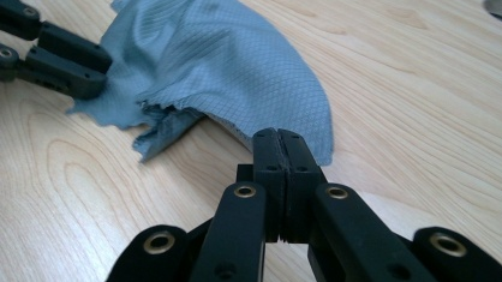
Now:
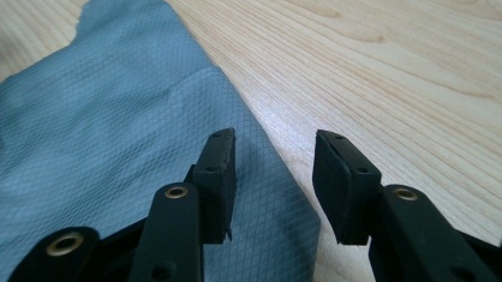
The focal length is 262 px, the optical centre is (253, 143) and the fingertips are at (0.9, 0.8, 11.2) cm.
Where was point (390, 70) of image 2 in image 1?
[349, 52]
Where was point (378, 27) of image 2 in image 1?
[342, 25]
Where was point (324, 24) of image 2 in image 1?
[304, 20]
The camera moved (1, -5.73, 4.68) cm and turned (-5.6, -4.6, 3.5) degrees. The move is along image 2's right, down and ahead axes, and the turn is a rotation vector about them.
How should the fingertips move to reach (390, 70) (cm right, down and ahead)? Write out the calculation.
Same point in image 1: (349, 52)
Lens distortion: small
Without the rotation = (349, 52) rotated by (5.6, 4.6, -3.5) degrees = (371, 12)
Disparity in y = 12 - 70 = -58 px
Pixels from centre = 12 - 143 = -131 px
Depth = (focal length · move down - pixels from centre · move ahead) / disparity = (262 · (-5.73) - (-131) · 4.68) / (-58) = (-1501.26 - (-613.08)) / (-58) = -888.18 / (-58) = 15.3 cm
Right of the camera = (x - centre x) · depth / focal length = (390 - 253) · 15.3 / 262 = 8.0 cm
Down from the camera = (y - centre y) · depth / focal length = (70 - 143) · 15.3 / 262 = -4.3 cm
From the fingertips = (right, down, depth) - fingertips = (8.0, -4.3, 15.3) - (0.9, 0.8, 11.2) = (7.1, -5.1, 4.1) cm
Between the fingers? no
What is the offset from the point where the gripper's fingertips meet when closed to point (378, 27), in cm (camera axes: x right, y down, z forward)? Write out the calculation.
Same point in image 1: (342, 25)
Lens distortion: small
Without the rotation = (342, 25) rotated by (5.6, 4.6, -3.5) degrees = (363, -18)
Disparity in y = -18 - 27 = -45 px
Pixels from centre = -18 - 143 = -161 px
Depth = (focal length · move down - pixels from centre · move ahead) / disparity = (262 · (-5.73) - (-161) · 4.68) / (-45) = (-1501.26 - (-753.48)) / (-45) = -747.78 / (-45) = 16.6 cm
Right of the camera ≈ 8.0 cm
Down from the camera ≈ -7.5 cm
From the fingertips = (right, down, depth) - fingertips = (8.0, -7.5, 16.6) - (0.9, 0.8, 11.2) = (7.1, -8.3, 5.4) cm
Between the fingers? no
